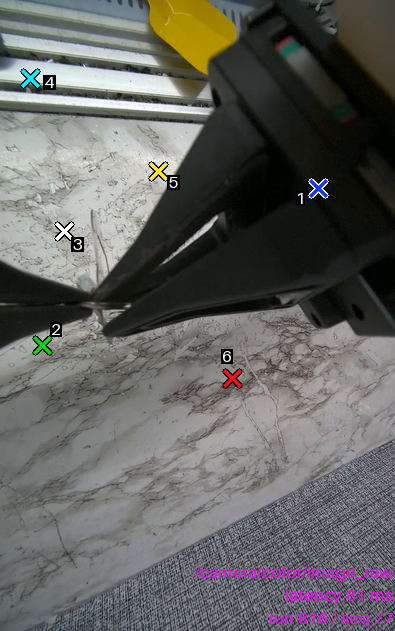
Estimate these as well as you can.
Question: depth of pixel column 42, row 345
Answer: It's about 27.9cm away.

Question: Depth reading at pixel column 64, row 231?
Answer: The camera is 26.5cm from pixel column 64, row 231.

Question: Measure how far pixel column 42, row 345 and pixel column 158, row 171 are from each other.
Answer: roughly 26.2cm

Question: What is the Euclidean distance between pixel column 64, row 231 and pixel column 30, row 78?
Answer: It's about 15.4cm.

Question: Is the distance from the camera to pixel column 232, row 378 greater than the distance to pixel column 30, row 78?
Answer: Yes

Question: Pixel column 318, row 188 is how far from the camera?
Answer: Estimated at 5.2cm.

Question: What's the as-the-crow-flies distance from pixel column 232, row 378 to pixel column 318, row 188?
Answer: Roughly 36.4cm in a straight line.

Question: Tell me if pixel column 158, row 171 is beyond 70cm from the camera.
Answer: No

